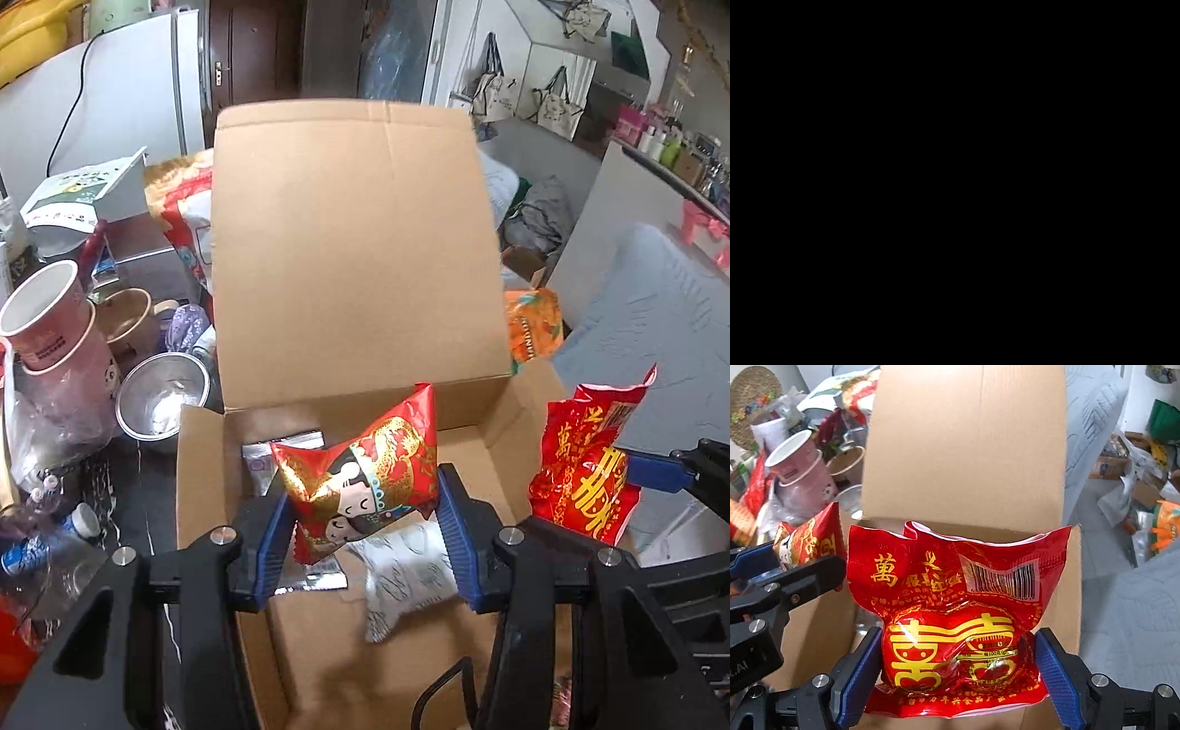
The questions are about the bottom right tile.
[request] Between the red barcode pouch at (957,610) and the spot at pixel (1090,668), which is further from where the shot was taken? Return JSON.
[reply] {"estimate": "spot at pixel (1090,668)"}
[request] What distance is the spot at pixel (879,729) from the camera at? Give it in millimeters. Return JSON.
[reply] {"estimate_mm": 217}
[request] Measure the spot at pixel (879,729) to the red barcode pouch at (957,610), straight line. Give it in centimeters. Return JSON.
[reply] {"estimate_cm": 23.9}
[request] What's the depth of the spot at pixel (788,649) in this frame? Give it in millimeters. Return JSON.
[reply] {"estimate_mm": 195}
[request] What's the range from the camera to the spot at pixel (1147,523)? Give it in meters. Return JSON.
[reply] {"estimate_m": 0.922}
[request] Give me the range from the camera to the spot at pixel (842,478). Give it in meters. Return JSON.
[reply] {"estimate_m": 0.401}
